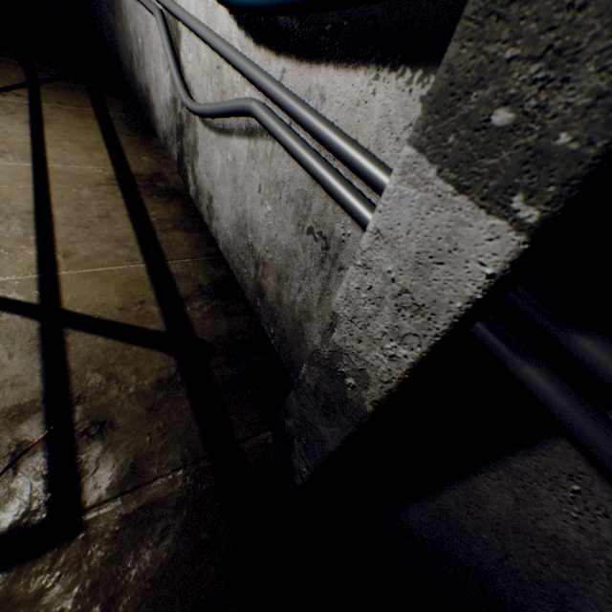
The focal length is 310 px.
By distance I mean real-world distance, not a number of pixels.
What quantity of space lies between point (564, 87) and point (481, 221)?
17 cm

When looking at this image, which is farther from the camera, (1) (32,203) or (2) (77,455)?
(1) (32,203)

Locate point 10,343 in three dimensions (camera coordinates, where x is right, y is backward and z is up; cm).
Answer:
(-131, -136, -17)

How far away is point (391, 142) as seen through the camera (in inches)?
32.1

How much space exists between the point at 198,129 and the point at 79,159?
1.18 m

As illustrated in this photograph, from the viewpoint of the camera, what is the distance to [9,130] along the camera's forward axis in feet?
8.23

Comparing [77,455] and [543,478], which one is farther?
[77,455]

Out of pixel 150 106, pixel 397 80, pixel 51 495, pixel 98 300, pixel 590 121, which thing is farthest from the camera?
pixel 150 106

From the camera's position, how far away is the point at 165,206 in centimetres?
239

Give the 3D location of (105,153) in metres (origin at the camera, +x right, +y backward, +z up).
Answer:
(-1.75, -2.68, 1.33)

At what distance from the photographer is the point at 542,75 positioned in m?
0.36

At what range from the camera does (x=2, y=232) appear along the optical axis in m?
1.77

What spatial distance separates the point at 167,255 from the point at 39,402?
1.07 metres

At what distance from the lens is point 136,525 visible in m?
1.06

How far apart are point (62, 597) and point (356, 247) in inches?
54.4

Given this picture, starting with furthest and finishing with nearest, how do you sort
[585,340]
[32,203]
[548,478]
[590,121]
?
[32,203]
[548,478]
[585,340]
[590,121]

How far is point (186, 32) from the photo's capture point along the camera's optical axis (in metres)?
1.92

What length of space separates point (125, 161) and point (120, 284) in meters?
1.57

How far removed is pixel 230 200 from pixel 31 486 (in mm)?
1578

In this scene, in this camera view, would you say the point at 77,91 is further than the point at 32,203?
Yes

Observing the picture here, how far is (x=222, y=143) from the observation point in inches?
71.1

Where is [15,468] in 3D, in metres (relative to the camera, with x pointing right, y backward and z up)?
(-1.02, -1.07, -0.57)

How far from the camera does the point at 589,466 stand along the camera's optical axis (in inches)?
23.2
